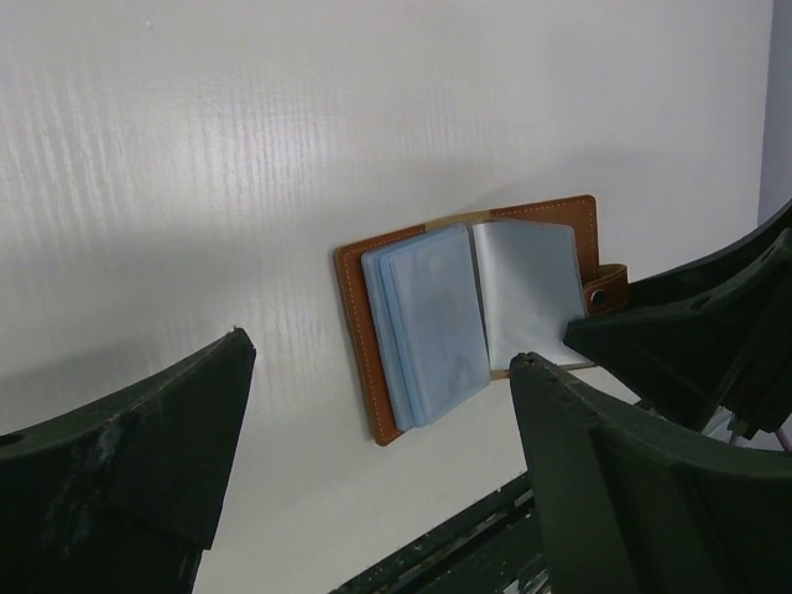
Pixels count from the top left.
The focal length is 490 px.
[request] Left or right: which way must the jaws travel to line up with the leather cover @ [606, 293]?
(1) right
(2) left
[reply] 1
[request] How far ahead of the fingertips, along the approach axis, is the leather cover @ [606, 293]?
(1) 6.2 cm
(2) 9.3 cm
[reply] 2
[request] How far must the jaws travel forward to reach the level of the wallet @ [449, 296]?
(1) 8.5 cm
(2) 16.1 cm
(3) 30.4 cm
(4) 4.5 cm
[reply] 1
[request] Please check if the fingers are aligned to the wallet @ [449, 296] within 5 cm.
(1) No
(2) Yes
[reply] 1
